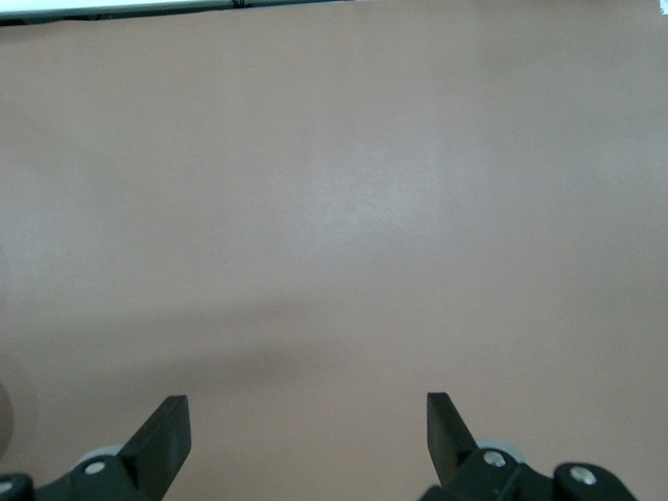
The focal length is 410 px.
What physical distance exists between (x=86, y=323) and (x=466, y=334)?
0.589m

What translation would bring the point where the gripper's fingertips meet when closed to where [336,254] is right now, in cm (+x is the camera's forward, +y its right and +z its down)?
(46.4, 1.1, -5.7)

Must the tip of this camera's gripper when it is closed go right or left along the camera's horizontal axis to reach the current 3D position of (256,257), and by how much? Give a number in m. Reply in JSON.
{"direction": "left", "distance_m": 0.113}

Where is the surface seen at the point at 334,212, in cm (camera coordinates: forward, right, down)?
(62.6, -0.3, -6.1)

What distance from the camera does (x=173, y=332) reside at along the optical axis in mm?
617

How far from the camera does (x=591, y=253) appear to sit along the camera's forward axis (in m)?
0.650

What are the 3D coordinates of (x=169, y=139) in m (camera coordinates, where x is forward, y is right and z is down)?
(0.609, -0.253, -0.171)

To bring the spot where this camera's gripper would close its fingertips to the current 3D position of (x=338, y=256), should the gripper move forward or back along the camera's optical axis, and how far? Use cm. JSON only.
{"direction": "forward", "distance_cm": 46.5}

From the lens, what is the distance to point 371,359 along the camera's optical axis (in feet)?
2.086

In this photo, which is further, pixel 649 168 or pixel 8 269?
pixel 649 168

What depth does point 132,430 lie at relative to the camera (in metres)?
0.617

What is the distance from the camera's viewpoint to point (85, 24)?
59.7cm

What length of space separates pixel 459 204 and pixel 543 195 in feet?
0.451

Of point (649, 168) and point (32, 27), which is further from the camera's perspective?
point (649, 168)

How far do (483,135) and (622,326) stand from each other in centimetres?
38.8

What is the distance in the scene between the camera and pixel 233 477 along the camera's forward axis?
62.8cm

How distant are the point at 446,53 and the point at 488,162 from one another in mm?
182

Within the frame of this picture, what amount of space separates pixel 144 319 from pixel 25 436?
251mm

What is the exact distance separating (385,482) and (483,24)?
744 mm

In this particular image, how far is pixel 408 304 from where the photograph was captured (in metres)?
0.637

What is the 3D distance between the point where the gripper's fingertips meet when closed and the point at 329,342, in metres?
0.475

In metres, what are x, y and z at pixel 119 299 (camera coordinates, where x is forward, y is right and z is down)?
(0.612, -0.331, 0.071)

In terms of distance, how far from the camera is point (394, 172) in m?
0.629

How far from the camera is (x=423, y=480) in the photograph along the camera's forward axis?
0.647 metres
